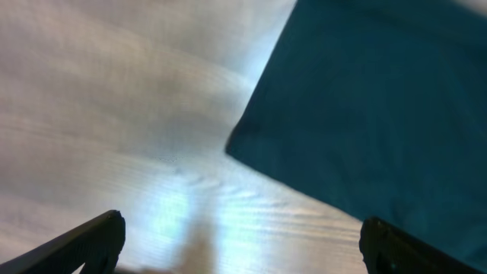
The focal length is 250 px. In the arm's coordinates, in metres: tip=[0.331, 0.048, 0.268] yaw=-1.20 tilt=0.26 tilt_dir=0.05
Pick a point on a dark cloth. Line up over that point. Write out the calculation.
Dark cloth: pixel (361, 129)
Going straight down, the gripper lands at: (227, 120)
Gap right in the picture ≈ 0.207 m
Gap up in the picture ≈ -0.012 m
Picture right, in the arm's axes = (cos(yaw), sin(yaw)) = (cos(-1.20), sin(-1.20)) = (0.362, -0.932)
Picture up, in the arm's axes = (-sin(yaw), cos(yaw)) = (0.932, 0.362)
Move = gap right · picture right + gap up · picture up = 0.207 · (0.362, -0.932) + (-0.012) · (0.932, 0.362) = (0.064, -0.197) m
New position = tip + move = (0.331, 0.048) + (0.064, -0.197) = (0.395, -0.149) m
Length of the move = √(0.064² + (-0.197)²) = 0.207 m
Lined up before moving (within 0.02 m)? 0.207 ≥ 0.02, so no
